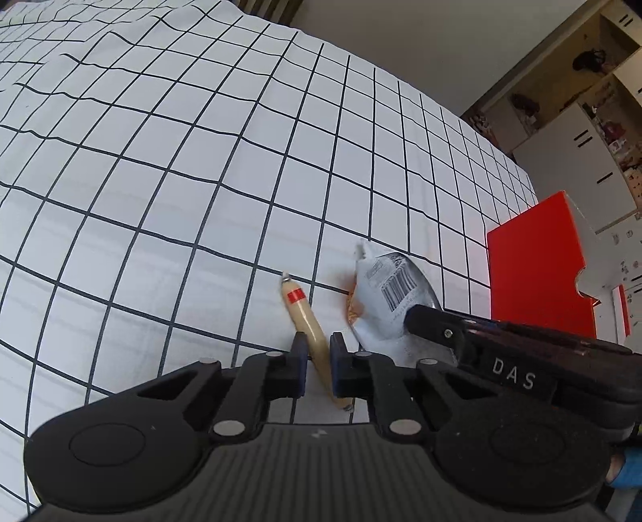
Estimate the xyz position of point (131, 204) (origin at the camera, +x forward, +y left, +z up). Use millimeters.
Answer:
(157, 115, 40)

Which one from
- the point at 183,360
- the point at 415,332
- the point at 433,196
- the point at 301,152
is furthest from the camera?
the point at 433,196

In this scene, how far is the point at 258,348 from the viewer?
163mm

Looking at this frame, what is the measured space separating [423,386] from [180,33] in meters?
0.368

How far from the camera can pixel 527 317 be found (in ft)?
0.712

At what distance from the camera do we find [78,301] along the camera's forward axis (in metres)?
0.126

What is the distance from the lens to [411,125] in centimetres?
31.4

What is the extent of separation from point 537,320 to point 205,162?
292 millimetres

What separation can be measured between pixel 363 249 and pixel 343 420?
0.392 ft

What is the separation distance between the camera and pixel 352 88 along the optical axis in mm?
294

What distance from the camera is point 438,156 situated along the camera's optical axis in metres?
0.314

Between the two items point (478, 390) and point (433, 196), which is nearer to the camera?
point (478, 390)

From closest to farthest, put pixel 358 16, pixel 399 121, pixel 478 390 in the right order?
pixel 478 390, pixel 399 121, pixel 358 16

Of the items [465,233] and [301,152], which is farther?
[465,233]

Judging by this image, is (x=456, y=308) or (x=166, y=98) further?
(x=456, y=308)

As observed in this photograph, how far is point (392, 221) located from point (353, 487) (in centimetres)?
21.9

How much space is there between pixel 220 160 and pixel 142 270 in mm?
95

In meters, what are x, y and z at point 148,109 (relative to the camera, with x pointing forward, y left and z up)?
(0.183, 0.132, 0.124)

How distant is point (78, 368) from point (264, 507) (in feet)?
0.465

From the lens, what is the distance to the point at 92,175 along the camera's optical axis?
5.91 inches

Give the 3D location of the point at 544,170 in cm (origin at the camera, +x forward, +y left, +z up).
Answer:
(168.8, -169.8, 73.7)

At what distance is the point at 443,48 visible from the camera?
0.785 m

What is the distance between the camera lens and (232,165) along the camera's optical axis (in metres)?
0.196
